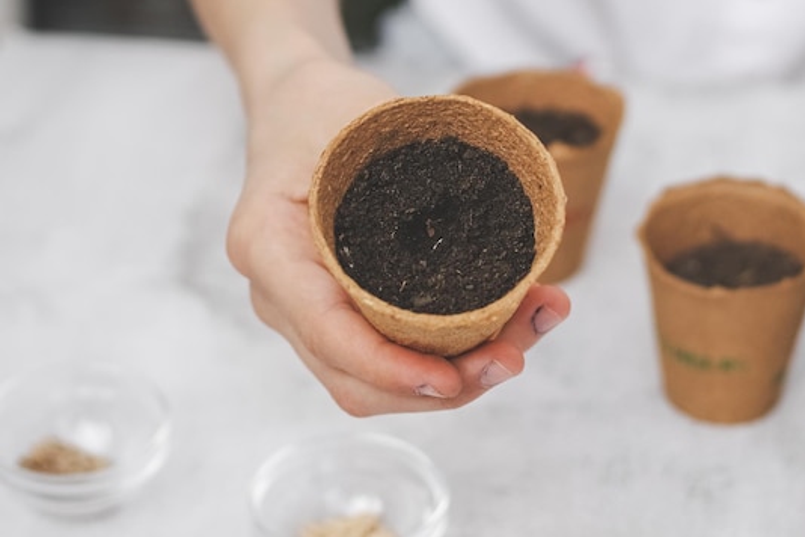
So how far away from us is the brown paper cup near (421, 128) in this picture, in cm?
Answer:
61.6 cm
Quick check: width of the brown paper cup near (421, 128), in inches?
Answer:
3.2 in
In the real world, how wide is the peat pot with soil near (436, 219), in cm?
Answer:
7.9 cm
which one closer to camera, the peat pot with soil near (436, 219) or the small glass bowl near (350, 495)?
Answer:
The peat pot with soil
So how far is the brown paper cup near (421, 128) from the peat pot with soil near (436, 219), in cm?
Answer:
2.9 cm
